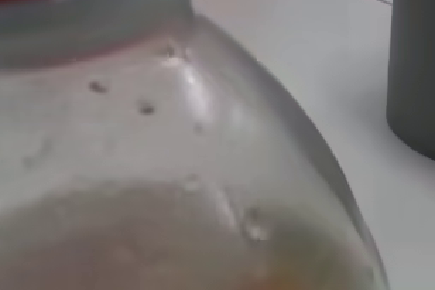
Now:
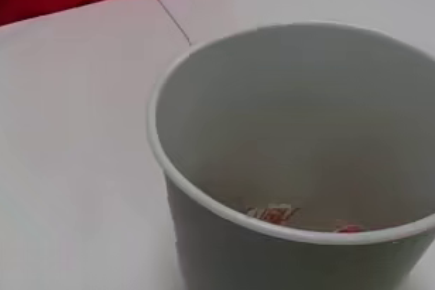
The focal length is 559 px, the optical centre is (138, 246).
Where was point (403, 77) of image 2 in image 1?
out of view
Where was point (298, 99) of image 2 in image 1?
out of view
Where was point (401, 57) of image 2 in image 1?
out of view
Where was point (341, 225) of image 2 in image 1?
out of view
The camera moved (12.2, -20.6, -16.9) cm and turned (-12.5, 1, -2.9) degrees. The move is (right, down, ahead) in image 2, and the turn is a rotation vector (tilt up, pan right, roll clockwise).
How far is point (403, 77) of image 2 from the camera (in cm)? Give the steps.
Match in image 1: out of view, so can't triangulate
Depth by eye ≈ 38.4 cm
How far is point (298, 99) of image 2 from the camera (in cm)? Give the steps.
Match in image 1: out of view, so can't triangulate
Depth by eye ≈ 43.8 cm
